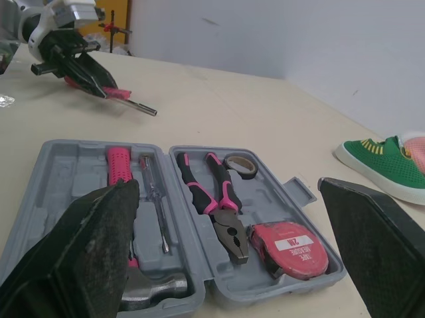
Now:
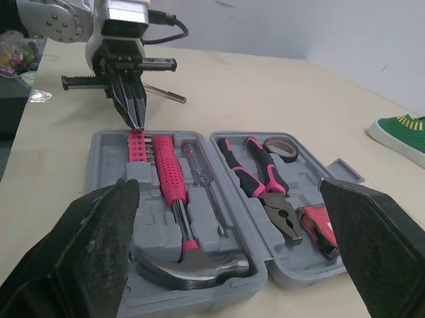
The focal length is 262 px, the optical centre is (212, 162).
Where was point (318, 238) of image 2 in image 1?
[265, 257]
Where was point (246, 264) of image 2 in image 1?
[184, 284]
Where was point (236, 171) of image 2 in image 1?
[190, 186]
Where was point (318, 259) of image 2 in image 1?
[263, 278]
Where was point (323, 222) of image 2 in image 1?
[270, 241]
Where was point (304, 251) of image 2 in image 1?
[251, 269]
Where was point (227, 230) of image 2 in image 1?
[172, 247]
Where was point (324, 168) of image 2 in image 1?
[280, 186]
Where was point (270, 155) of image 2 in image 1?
[228, 171]
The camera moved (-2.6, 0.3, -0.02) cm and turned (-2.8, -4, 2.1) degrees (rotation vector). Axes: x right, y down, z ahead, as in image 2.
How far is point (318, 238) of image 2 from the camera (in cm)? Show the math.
Match in image 1: (265, 257)
Lens distortion: small
Without the rotation = (265, 257) rotated by (2.8, 4, -2.1) degrees = (287, 242)
Shift in x = 287 − 318 = -31 px
Pixels from centre = 287 − 212 = 75 px
Depth = (focal length × move right − pixels from centre × move ahead) / shift = (262 × (-2.6) − 75 × (-0.02)) / (-31) = (-681.2 − (-1.5)) / (-31) = -679.7 / (-31) = 21.9 cm
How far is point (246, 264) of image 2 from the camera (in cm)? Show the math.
Match in image 1: (184, 284)
Lens distortion: small
Without the rotation = (184, 284) rotated by (2.8, 4, -2.1) degrees = (207, 269)
Shift in x = 207 − 246 = -39 px
Pixels from centre = 207 − 212 = -5 px
Depth = (focal length × move right − pixels from centre × move ahead) / shift = (262 × (-2.6) − (-5) × (-0.02)) / (-39) = (-681.2 − 0.1) / (-39) = -681.3 / (-39) = 17.5 cm
